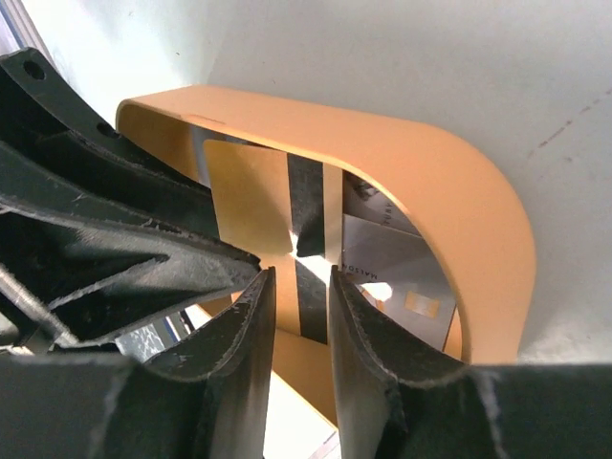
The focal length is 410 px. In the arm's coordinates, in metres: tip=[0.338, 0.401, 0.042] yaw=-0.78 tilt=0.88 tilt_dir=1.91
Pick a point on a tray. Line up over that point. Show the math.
Tray: pixel (433, 163)
Where the gripper would land: (311, 271)
Error right in the image ≈ 0.042 m
Error up in the image ≈ 0.056 m
Image right, in the arm's axes = (cos(yaw), sin(yaw)) = (cos(-0.78), sin(-0.78)) = (0.711, -0.703)
Image up, in the arm's axes = (-sin(yaw), cos(yaw)) = (0.703, 0.711)
Move = error right · image right + error up · image up = 0.042 · (0.711, -0.703) + 0.056 · (0.703, 0.711) = (0.069, 0.010) m
New position = tip + move = (0.338, 0.401) + (0.069, 0.010) = (0.407, 0.411) m
Distance to move = √(0.069² + 0.010²) = 0.070 m
Lined up before the move (within 0.02 m)? 0.070 ≥ 0.02, so no
